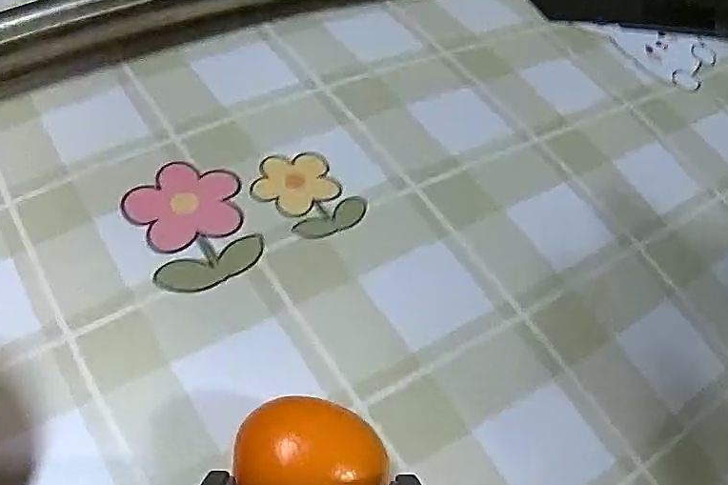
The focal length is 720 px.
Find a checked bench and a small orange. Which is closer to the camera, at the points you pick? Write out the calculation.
Checked bench: pixel (513, 267), depth ≈ 24.2 cm
Small orange: pixel (311, 466), depth ≈ 15.2 cm
Comparison: 15.2 < 24.2
Closer to the camera: small orange
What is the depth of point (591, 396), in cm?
21.8
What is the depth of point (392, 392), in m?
0.212
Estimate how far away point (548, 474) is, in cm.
20.2
